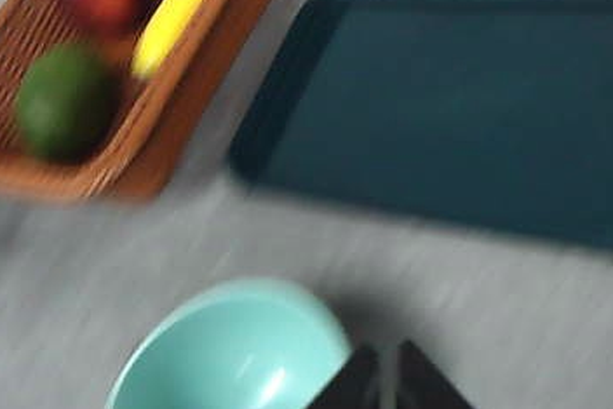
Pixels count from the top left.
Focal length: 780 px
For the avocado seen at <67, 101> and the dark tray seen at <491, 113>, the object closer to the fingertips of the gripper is the dark tray.
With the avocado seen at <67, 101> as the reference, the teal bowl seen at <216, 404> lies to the right in the picture.
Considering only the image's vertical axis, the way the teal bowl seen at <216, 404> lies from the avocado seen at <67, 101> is down.
